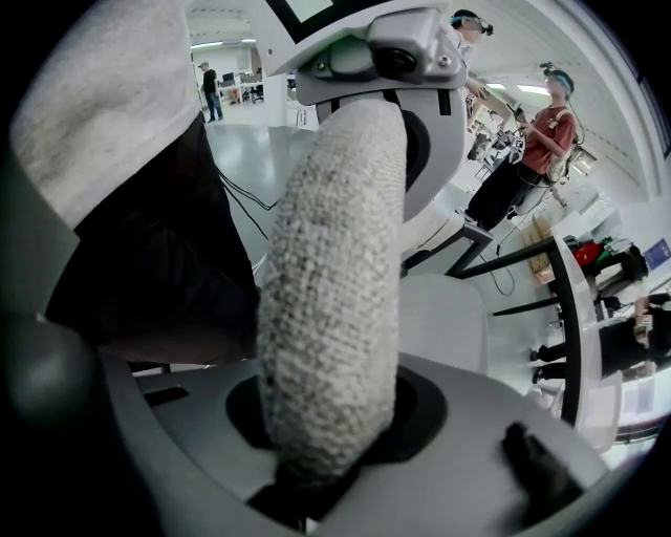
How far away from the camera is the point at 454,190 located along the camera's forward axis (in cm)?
162.4

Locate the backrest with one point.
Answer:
(337, 314)

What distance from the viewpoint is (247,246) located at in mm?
937
